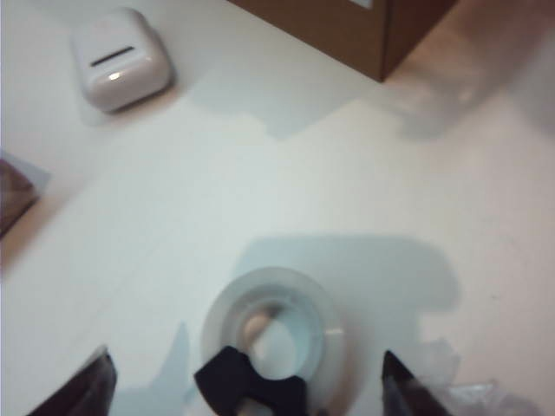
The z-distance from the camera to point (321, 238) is 16.4 centimetres.
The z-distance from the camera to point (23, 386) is 15.5 centimetres.
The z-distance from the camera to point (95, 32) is 20.1 centimetres.
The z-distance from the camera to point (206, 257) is 16.8 centimetres.
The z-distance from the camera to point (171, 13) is 23.8 centimetres.
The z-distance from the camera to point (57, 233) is 18.3 centimetres.
